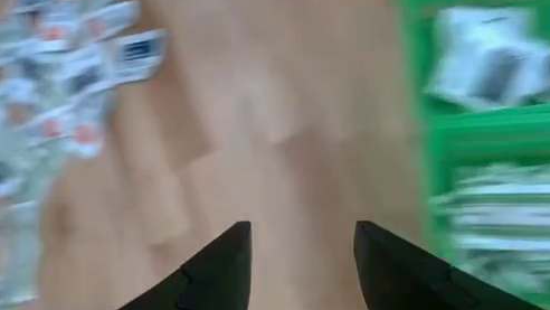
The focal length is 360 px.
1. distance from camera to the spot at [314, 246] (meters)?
0.257 m
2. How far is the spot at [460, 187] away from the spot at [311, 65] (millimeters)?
144 mm
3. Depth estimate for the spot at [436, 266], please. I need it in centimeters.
7.3 cm
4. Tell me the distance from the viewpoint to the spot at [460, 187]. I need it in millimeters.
233 mm
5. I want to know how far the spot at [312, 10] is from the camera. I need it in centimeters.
30.9 cm
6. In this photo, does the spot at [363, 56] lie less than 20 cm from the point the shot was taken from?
No
